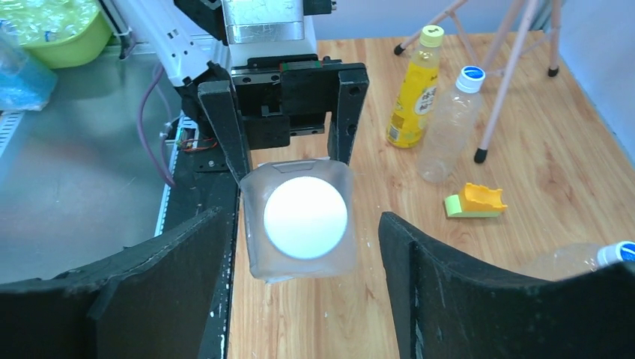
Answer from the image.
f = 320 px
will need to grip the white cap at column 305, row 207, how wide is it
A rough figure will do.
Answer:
It's about 4 centimetres across.
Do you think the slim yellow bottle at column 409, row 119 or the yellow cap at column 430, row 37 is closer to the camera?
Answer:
Should be the yellow cap.
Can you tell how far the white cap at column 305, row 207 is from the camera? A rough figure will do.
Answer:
Its depth is about 15 centimetres.
